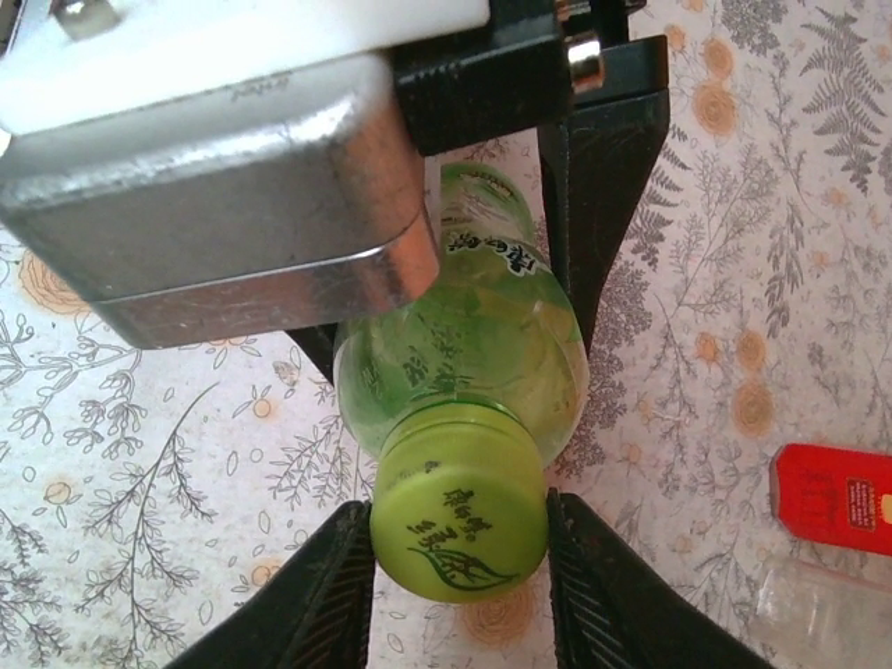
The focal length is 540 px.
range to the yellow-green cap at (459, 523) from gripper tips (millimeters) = 9
